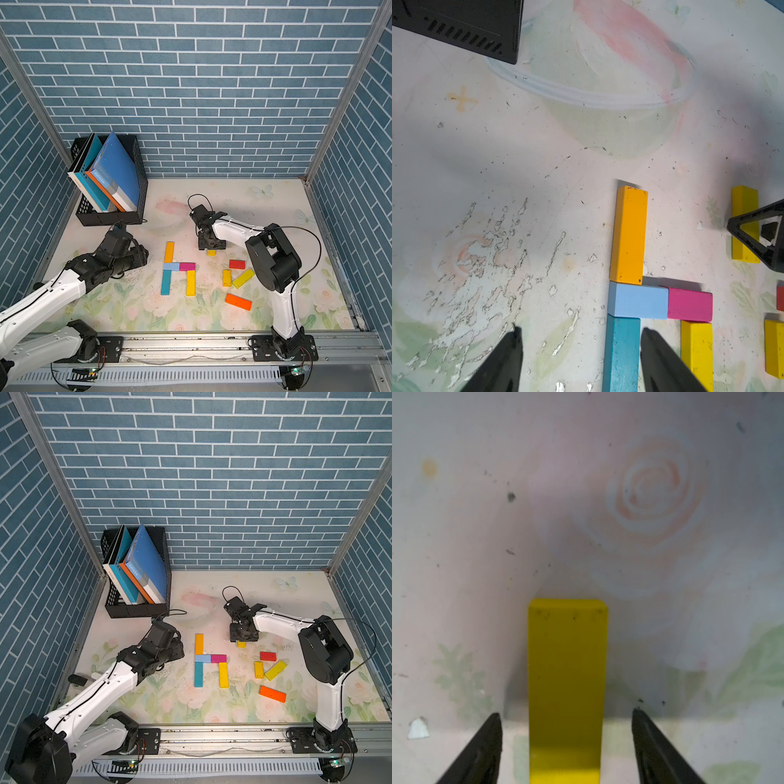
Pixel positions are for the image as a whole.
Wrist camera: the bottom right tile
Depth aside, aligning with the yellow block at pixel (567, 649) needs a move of 0.2 cm right and 3.3 cm up.
